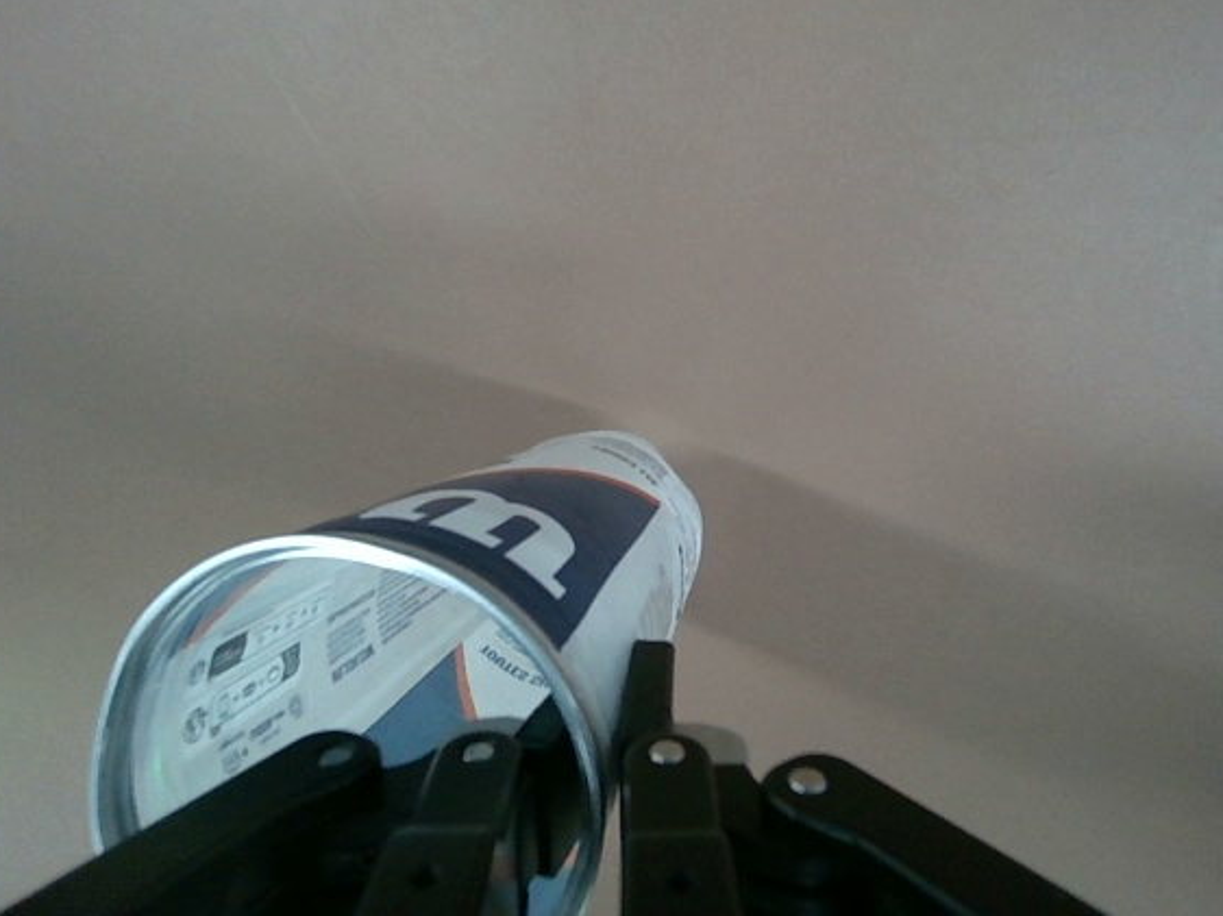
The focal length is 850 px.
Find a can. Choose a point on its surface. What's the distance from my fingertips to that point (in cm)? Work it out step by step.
Where the fingertips would meet: pixel (619, 722), depth ≈ 16.4 cm
Can: pixel (499, 588), depth ≈ 12.7 cm
Forward = object depth - fingertip depth = 12.7 - 16.4 = -3.7 cm
Right of the fingertips ≈ -1.6 cm
Down from the fingertips ≈ -3.4 cm
Straight-line distance = sqrt(forward^2 + right^2 + down^2) = sqrt((-3.7)^2 + (-1.6)^2 + (-3.4)^2) = 5.3 cm
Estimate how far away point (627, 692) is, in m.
0.141
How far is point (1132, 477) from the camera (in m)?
0.334
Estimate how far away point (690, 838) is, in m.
0.095
